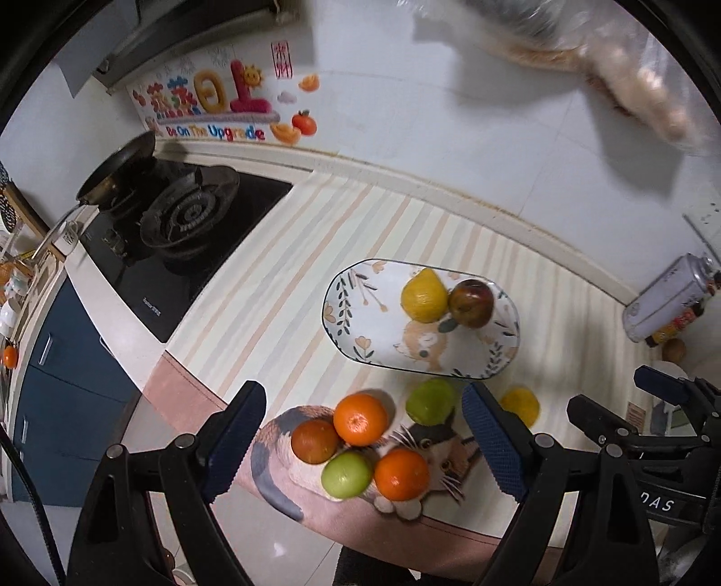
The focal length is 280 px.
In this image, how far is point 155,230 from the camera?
0.45 meters

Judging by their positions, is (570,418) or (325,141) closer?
(570,418)

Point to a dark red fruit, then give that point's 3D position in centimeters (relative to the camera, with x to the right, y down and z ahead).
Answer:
(314,441), at (-5.2, 14.6, 27.2)

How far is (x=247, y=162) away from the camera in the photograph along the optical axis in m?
0.58

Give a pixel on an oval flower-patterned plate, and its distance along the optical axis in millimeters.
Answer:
[361, 311], 388 millimeters

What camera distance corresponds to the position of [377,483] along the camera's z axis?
255 mm

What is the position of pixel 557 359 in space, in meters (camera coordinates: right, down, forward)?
(0.306, 0.083, 0.352)

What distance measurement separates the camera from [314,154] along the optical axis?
52.0 cm

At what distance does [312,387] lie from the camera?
348 millimetres

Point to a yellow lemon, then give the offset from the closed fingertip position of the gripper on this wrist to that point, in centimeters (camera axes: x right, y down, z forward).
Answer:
[424, 295], offset (7.7, -4.8, 20.7)

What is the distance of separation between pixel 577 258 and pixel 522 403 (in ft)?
1.03

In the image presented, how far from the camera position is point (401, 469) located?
254mm

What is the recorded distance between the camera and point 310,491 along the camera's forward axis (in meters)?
0.28

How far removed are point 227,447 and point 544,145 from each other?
1.535 ft

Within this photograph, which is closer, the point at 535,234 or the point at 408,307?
the point at 408,307

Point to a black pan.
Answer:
(117, 167)

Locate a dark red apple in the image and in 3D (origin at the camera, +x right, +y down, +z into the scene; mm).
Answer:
(471, 303), at (138, -3, 332)

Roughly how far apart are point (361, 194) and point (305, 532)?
1.18m

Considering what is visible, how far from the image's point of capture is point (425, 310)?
342 mm

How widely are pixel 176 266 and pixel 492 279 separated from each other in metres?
0.57

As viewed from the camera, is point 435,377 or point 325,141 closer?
point 435,377

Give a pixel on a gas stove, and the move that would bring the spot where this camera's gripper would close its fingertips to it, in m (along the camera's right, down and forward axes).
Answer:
(180, 217), offset (-0.390, -0.226, 0.349)

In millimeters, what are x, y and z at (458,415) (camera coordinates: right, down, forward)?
(124, 143, 326)
